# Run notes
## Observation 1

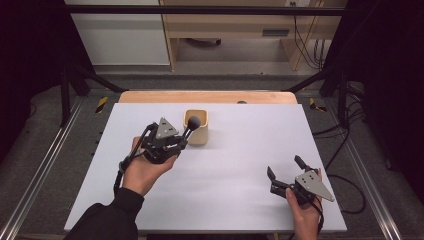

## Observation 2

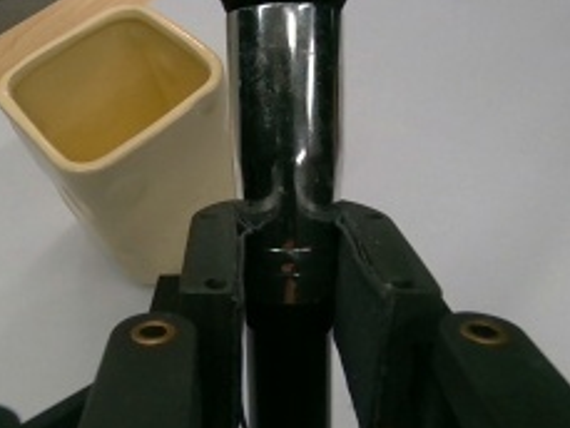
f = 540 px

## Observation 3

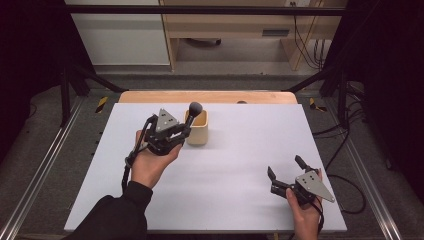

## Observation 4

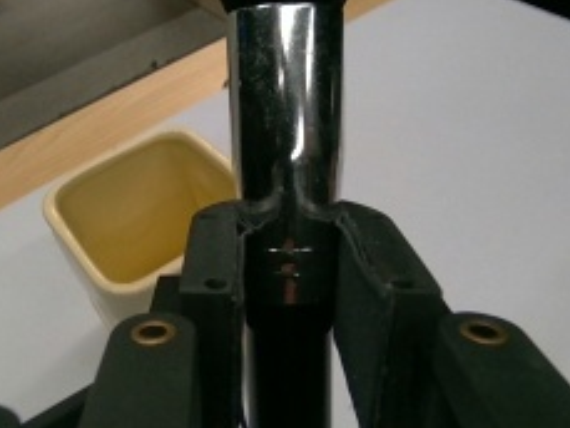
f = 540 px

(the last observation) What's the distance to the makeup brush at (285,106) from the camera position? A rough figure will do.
~9 cm.
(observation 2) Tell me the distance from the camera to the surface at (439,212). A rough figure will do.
~31 cm.
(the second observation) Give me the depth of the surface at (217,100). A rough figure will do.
~22 cm.
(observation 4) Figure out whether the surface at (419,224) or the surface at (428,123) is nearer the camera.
The surface at (419,224).
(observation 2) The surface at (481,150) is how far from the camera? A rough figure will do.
~33 cm.
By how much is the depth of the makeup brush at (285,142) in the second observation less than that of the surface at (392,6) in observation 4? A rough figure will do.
45 cm.
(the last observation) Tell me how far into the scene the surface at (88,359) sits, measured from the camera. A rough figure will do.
~31 cm.
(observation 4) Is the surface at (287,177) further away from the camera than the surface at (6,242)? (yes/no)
No.
